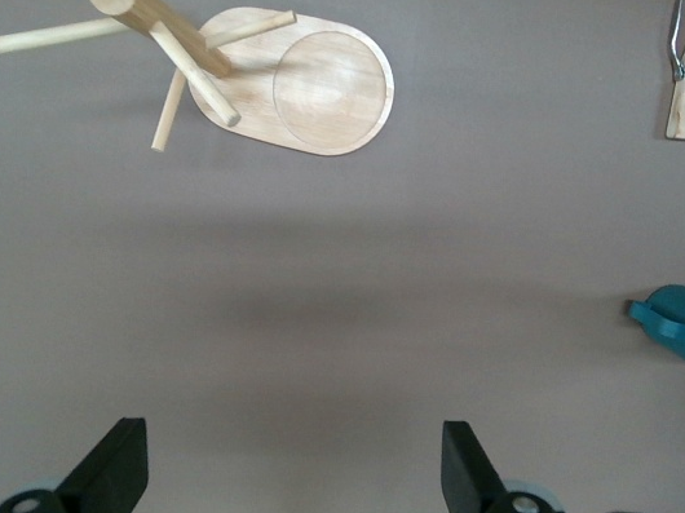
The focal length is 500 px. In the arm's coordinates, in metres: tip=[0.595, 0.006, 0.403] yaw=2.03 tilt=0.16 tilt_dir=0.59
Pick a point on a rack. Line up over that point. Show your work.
Rack: at (313, 87)
Where the gripper would land: (310, 208)
Gap right in the image ≈ 0.007 m
Gap up in the image ≈ 0.131 m
Image right, in the arm's axes = (cos(yaw), sin(yaw)) = (cos(2.03), sin(2.03)) = (-0.443, 0.896)
Image up, in the arm's axes = (-sin(yaw), cos(yaw)) = (-0.896, -0.443)
Move = gap right * image right + gap up * image up = 0.007 * (-0.443, 0.896) + 0.131 * (-0.896, -0.443) = (-0.120, -0.052) m
New position = tip + move = (0.595, 0.006) + (-0.120, -0.052) = (0.475, -0.046) m
Distance to move = sqrt((-0.120)^2 + (-0.052)^2) = 0.131 m
Already lined up (within 0.02 m)? 0.131 >= 0.02, so no
